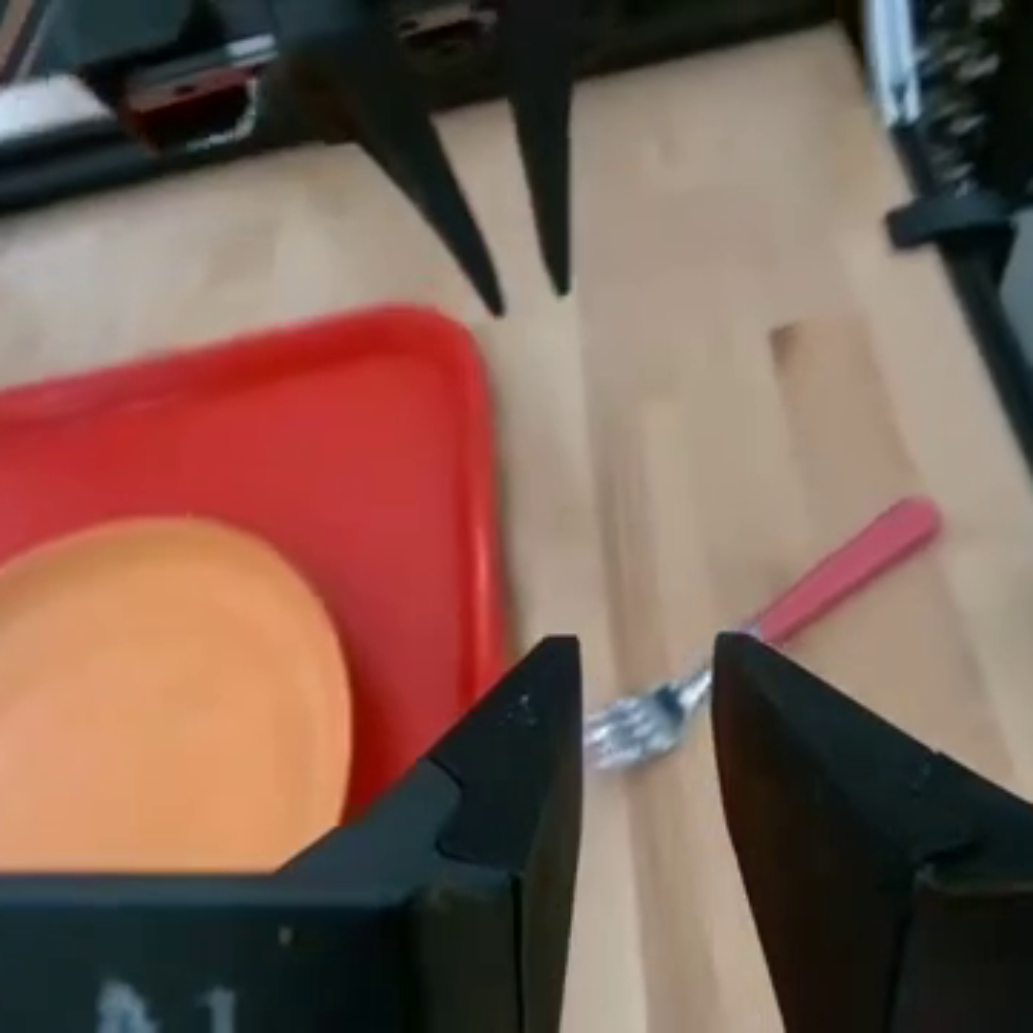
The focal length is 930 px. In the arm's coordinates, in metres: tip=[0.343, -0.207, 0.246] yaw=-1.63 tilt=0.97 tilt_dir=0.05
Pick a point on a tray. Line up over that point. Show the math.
Tray: at (302, 431)
Spot straight below the gripper: (717, 1006)
Error right in the image ≈ -0.192 m
Error up in the image ≈ 0.277 m
Image right, in the arm's axes = (cos(yaw), sin(yaw)) = (cos(-1.63), sin(-1.63)) = (-0.059, -0.998)
Image up, in the arm's axes = (-sin(yaw), cos(yaw)) = (0.998, -0.059)
Move = error right × image right + error up × image up = -0.192 × (-0.059, -0.998) + 0.277 × (0.998, -0.059) = (0.288, 0.175) m
Target = tip + move = (0.343, -0.207) + (0.288, 0.175) = (0.631, -0.032) m
Distance to move = √(0.288² + 0.175²) = 0.337 m
Lined up before the move (within 0.02 m)? 0.337 ≥ 0.02, so no
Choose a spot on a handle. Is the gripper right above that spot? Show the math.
Handle: at (902, 529)
Spot straight below the gripper: (717, 1006)
Error right in the image ≈ 0.093 m
Error up in the image ≈ 0.173 m
Image right, in the arm's axes = (cos(yaw), sin(yaw)) = (cos(-1.63), sin(-1.63)) = (-0.059, -0.998)
Image up, in the arm's axes = (-sin(yaw), cos(yaw)) = (0.998, -0.059)
Move = error right × image right + error up × image up = 0.093 × (-0.059, -0.998) + 0.173 × (0.998, -0.059) = (0.167, -0.103) m
Target = tip + move = (0.343, -0.207) + (0.167, -0.103) = (0.510, -0.310) m
Distance to move = √(0.167² + (-0.103)²) = 0.196 m
Lined up (within 0.02 m)? 0.196 ≥ 0.02, so no
